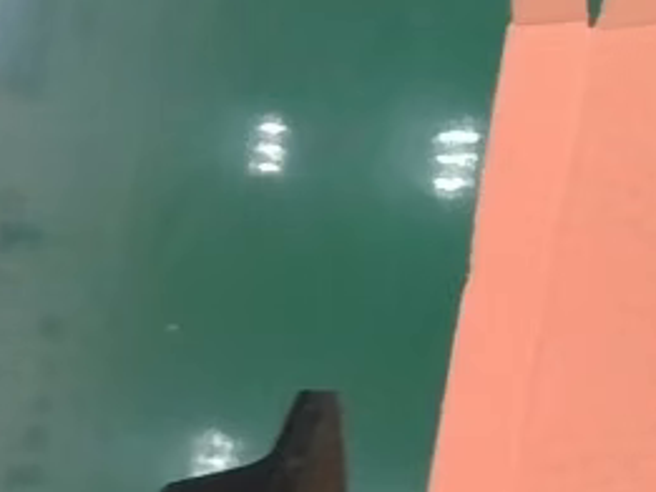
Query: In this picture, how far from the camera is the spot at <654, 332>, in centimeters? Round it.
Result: Close to 39 centimeters.
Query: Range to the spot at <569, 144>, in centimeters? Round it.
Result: 44 centimeters or so.
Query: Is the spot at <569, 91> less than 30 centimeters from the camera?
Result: no
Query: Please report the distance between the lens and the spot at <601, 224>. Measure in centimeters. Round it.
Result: The depth is 42 centimeters.
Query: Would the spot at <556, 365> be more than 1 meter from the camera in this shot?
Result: no
